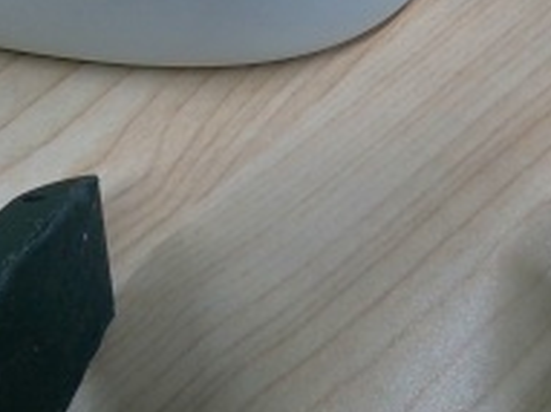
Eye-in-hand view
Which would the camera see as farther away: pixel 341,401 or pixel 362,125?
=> pixel 362,125
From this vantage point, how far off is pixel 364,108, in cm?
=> approx. 12.1 cm
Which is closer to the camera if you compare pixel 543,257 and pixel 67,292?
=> pixel 67,292
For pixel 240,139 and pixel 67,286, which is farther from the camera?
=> pixel 240,139
